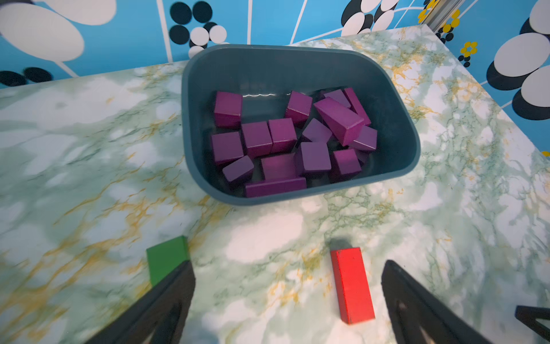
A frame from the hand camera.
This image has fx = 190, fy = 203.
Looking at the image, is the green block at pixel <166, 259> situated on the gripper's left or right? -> Left
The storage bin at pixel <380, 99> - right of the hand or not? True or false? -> True
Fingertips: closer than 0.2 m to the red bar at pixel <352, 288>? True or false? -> True
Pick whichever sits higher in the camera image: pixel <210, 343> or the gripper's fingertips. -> The gripper's fingertips
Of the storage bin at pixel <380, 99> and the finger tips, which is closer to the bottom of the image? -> The finger tips
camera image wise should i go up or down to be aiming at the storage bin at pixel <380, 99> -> Up
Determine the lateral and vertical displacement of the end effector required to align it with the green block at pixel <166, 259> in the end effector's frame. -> Left by 0.101 m, down by 0.056 m
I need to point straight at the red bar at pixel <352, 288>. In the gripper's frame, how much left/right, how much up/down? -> Right by 0.068 m, down by 0.104 m
